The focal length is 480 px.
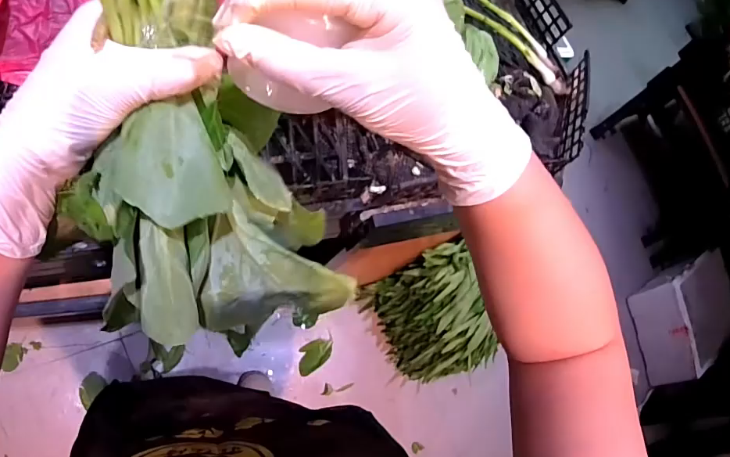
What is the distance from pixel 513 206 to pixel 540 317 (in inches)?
3.00

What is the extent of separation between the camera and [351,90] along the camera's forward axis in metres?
0.18

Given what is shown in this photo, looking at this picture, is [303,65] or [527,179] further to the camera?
[527,179]

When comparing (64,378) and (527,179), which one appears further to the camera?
(64,378)

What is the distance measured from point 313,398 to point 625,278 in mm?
1495

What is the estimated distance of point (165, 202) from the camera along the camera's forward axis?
19.2cm

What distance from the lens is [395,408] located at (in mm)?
1402

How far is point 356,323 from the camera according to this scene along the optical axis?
4.686ft

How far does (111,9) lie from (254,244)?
14.3 cm

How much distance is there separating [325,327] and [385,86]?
125.5 cm

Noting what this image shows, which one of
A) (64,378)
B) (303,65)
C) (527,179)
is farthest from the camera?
(64,378)

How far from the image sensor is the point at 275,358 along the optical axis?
129.5 centimetres

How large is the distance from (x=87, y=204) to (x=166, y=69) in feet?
0.27

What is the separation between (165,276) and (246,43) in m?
0.12

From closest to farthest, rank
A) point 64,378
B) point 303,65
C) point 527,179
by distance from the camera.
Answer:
point 303,65 < point 527,179 < point 64,378

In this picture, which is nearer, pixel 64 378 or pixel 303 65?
pixel 303 65

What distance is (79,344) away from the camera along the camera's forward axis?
1095 millimetres

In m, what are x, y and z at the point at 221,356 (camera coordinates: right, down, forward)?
(-0.380, 0.355, 1.242)

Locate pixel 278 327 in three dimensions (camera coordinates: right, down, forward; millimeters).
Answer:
(-238, 281, 1323)

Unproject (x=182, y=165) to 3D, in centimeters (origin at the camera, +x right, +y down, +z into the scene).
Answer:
(-8.2, -2.8, 20.5)

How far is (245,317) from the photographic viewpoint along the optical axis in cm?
30.7

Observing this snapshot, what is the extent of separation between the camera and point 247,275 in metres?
0.28

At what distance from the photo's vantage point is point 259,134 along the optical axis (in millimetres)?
328
